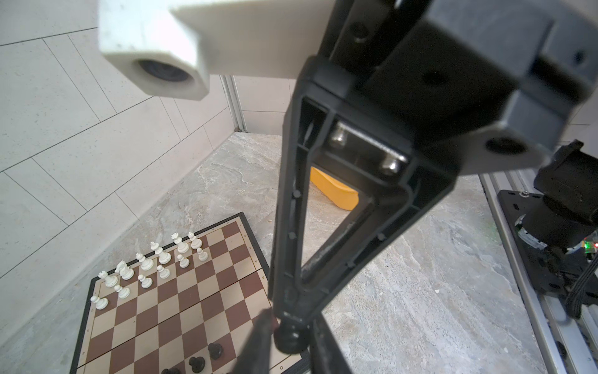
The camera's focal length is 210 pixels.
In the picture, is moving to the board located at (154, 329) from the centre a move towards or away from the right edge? Away from.
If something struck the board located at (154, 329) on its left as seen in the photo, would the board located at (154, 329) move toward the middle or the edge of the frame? The middle.
